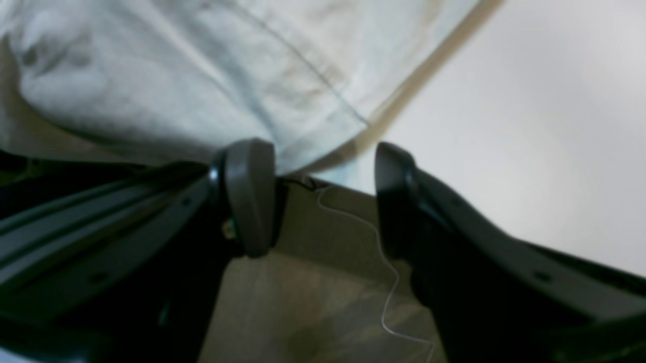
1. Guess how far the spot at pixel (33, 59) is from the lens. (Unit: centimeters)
13 centimetres
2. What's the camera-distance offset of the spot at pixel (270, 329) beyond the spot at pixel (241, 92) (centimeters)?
82 centimetres
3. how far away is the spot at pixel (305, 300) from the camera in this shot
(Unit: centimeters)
92 centimetres
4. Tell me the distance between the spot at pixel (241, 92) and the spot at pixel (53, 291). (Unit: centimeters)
11 centimetres
